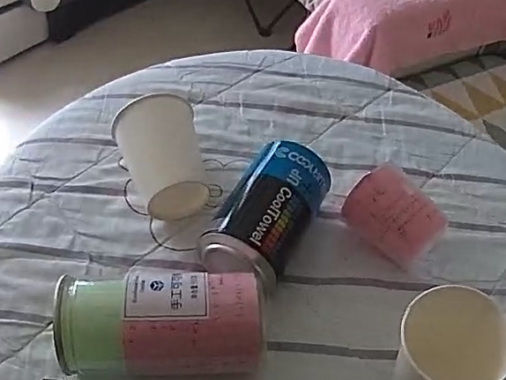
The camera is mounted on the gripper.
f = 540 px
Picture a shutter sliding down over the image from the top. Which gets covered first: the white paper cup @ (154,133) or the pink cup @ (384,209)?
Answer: the white paper cup
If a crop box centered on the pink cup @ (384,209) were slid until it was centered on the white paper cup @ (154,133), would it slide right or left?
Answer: left
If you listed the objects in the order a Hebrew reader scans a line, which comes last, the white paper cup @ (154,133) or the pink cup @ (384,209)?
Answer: the white paper cup
